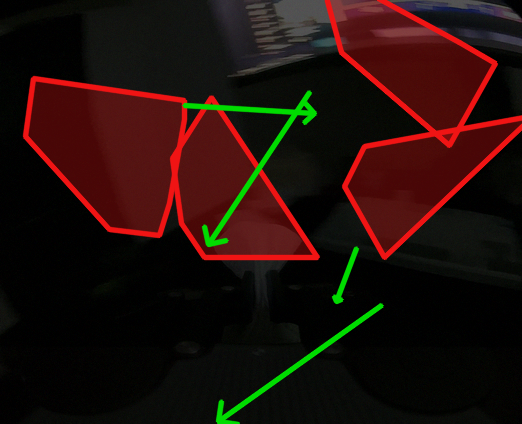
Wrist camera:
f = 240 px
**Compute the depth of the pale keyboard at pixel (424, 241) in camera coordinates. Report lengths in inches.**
10.5 inches

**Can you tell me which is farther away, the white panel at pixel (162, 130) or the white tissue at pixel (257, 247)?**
the white panel

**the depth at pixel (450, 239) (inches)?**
9.9 inches

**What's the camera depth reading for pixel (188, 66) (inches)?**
25.9 inches

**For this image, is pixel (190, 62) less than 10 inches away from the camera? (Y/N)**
N

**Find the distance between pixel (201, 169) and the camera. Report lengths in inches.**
33.0 inches

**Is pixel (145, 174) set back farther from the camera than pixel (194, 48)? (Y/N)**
Y

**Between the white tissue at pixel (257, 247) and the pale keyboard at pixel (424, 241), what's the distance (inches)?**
9.8 inches

